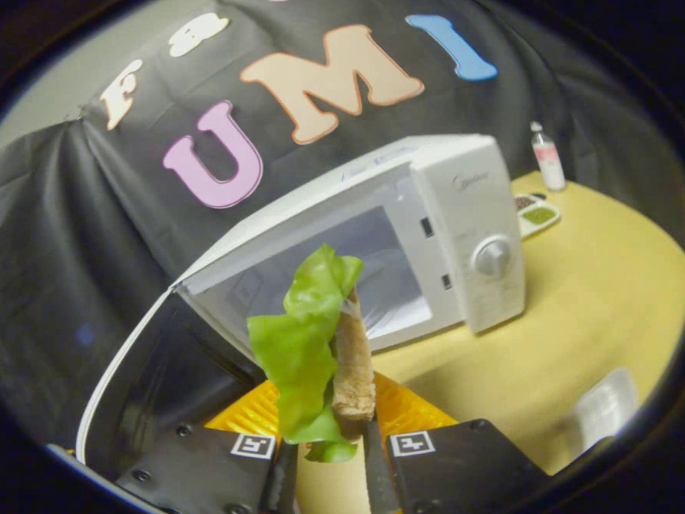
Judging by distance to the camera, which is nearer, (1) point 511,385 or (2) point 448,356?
(1) point 511,385

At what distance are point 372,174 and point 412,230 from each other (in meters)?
0.072

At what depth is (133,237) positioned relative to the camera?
680 millimetres

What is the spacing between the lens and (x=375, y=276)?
0.425 meters

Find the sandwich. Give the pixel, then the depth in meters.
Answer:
(350, 360), 0.098 meters

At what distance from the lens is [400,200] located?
0.212 meters

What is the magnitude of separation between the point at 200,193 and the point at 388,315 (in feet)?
2.064

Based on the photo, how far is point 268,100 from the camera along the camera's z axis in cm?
47.7

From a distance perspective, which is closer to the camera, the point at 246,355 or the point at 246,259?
the point at 246,259

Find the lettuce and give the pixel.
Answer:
(299, 346)

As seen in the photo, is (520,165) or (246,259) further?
(520,165)

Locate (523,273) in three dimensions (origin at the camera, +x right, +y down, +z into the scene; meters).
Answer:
(0.216, 0.020, 0.234)

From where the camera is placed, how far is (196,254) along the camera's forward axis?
72.6 centimetres

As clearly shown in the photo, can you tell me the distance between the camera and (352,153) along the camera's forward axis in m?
0.548

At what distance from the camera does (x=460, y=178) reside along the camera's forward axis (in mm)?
183

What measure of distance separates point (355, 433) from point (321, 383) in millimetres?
33

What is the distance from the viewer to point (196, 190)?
0.603 meters

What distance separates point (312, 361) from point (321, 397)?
1.8 cm

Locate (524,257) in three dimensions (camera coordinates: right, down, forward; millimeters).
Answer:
(328, -4, 352)
